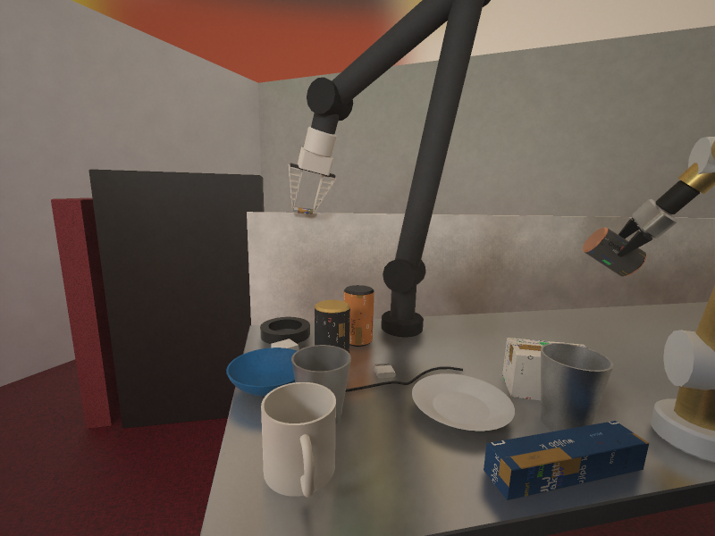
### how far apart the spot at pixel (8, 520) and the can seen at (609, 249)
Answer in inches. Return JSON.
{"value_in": 89}

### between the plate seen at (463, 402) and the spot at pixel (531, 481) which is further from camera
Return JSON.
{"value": "plate seen at (463, 402)"}

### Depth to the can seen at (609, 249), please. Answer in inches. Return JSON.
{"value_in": 32}

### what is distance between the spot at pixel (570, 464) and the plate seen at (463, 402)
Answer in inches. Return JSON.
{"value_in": 7}

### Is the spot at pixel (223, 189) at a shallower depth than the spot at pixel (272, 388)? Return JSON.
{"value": false}

